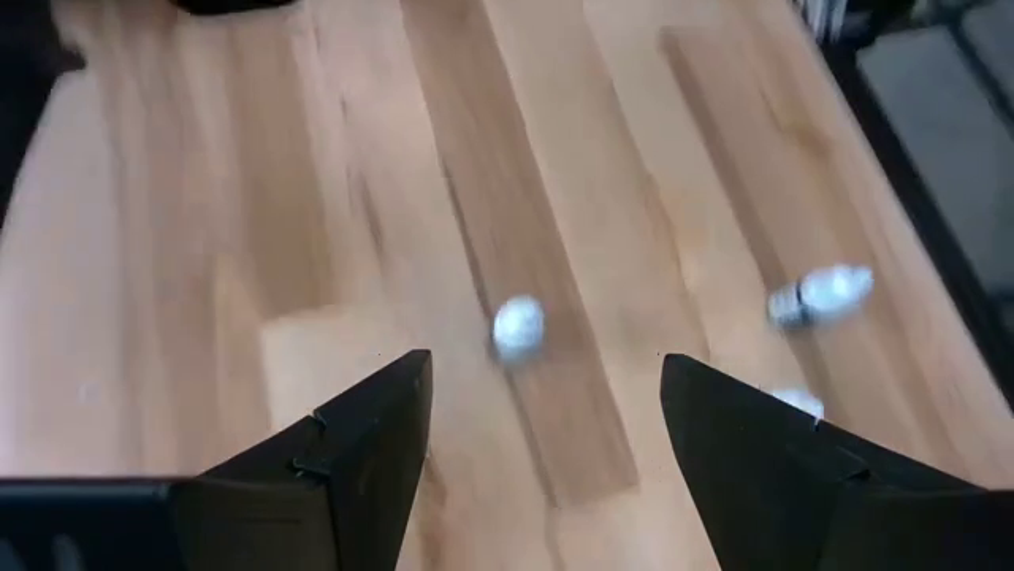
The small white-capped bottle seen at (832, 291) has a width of 2.0 cm.
